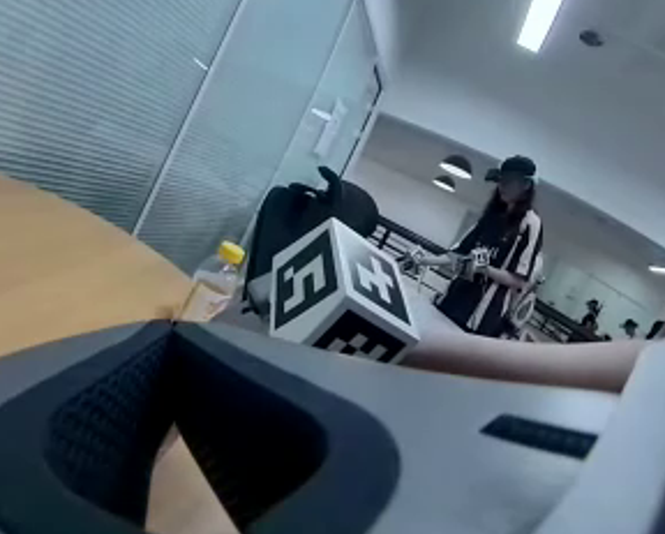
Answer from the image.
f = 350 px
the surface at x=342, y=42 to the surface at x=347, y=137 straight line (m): 1.4
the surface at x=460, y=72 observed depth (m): 4.0
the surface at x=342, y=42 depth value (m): 2.3
